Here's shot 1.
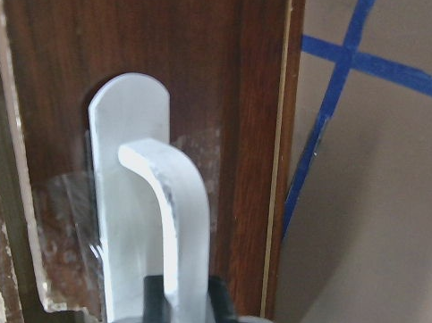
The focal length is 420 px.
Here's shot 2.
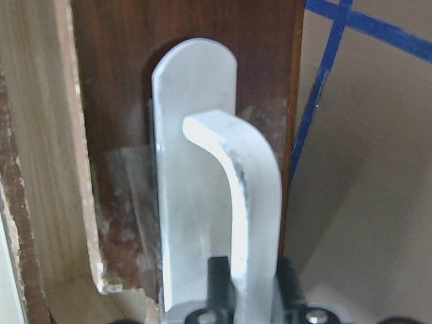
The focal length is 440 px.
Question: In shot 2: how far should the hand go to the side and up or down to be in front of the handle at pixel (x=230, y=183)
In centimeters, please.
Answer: left by 0.7 cm, up by 4.2 cm

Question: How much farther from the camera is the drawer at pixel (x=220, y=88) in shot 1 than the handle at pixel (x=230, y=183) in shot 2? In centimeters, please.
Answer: 7.8 cm

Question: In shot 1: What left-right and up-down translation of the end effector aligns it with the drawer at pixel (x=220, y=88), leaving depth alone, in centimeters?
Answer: right by 1.9 cm, up by 7.9 cm

